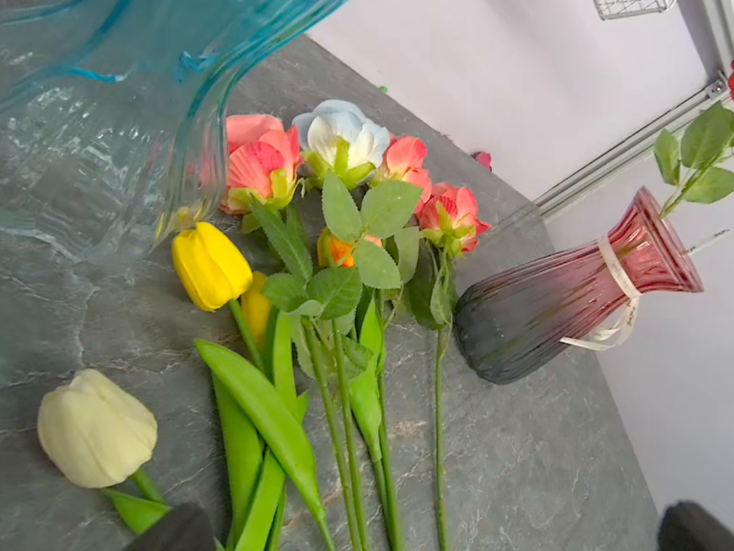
Is the cream tulip located at (93, 425)'s pixel column index in the image lower than the yellow tulip located at (210, 262)'s?
A: yes
B: no
A
Would a gripper entering from the right border of the photo reach the cream tulip located at (93, 425) sooner than one entering from the left border?
A: yes
B: no
B
Sorting the teal-blue vase located at (84, 88) and the yellow tulip located at (210, 262) by pixel row counted from the top, largest first, which ends up first in the list: the yellow tulip located at (210, 262) or the teal-blue vase located at (84, 88)?
A: the teal-blue vase
B: the yellow tulip
B
To line the maroon vase located at (549, 300) up vertically with the yellow tulip located at (210, 262) in the picture, must the maroon vase located at (549, 300) slide to the right?
A: no
B: yes
A
To spot the maroon vase located at (549, 300) near the beginning of an edge-to-edge sweep of the photo, should the sweep begin at the left or right edge?
A: left
B: right
B
